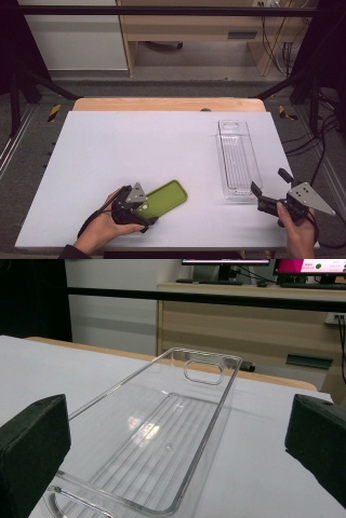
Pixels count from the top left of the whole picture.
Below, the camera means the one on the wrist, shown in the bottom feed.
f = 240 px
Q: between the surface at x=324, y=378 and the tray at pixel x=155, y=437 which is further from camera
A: Given the surface at x=324, y=378 and the tray at pixel x=155, y=437, the farther one from the lens is the surface at x=324, y=378.
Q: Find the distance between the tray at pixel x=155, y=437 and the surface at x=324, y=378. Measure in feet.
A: Measured point to point, the tray at pixel x=155, y=437 and the surface at x=324, y=378 are 4.5 feet apart.
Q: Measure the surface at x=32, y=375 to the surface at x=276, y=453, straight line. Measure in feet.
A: The actual distance between the surface at x=32, y=375 and the surface at x=276, y=453 is close to 1.3 feet.
